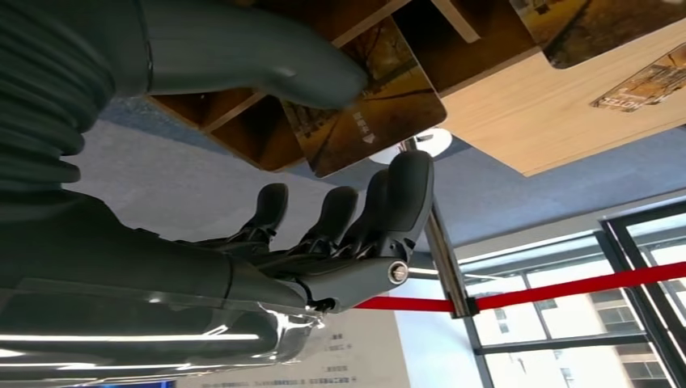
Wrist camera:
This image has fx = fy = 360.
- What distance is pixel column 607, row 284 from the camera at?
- 1084 mm.
